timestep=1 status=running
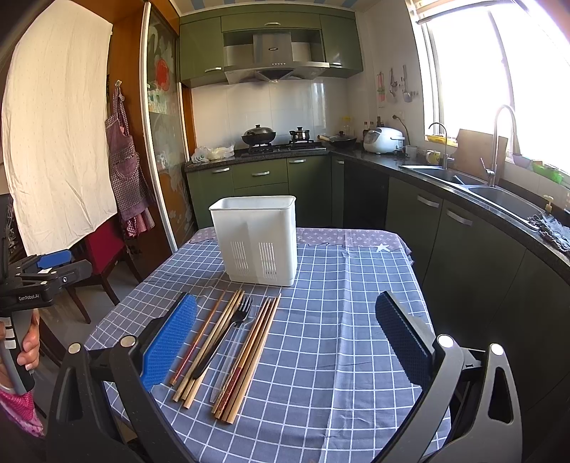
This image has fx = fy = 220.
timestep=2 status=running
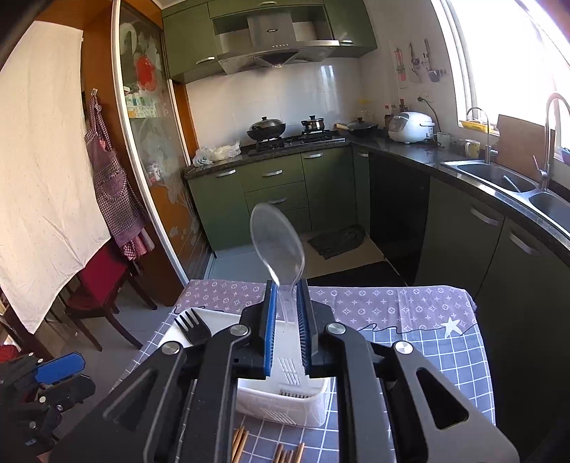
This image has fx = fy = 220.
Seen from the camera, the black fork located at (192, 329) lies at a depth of 0.18 metres.
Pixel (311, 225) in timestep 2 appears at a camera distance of 1.83 metres.
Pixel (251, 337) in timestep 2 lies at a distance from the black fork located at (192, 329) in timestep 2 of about 0.14 metres.
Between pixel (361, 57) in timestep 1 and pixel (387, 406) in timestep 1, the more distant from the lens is pixel (361, 57) in timestep 1.
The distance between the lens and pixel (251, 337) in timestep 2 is 0.08 metres.
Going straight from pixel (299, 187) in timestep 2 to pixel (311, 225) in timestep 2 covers 0.36 metres.
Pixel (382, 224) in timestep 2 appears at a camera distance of 1.35 metres.
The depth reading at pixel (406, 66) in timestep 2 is 1.11 metres.
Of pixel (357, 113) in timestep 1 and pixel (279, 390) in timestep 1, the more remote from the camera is pixel (357, 113) in timestep 1.
